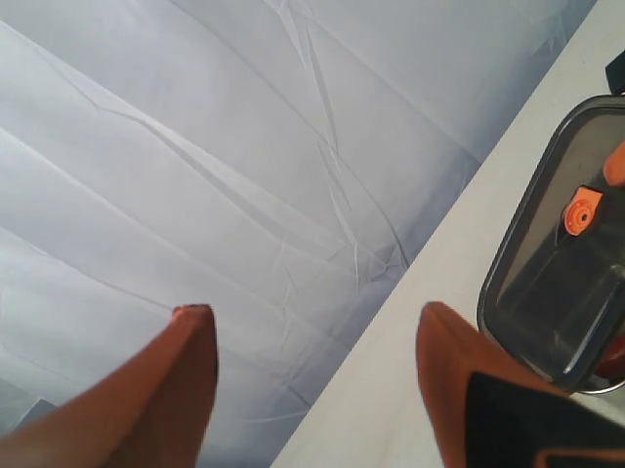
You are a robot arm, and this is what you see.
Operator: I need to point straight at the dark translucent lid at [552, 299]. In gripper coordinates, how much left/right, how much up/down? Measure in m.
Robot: Right by 0.190 meters and down by 0.130 meters.
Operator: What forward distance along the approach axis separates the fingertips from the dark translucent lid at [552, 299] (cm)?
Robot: About 23.7 centimeters.
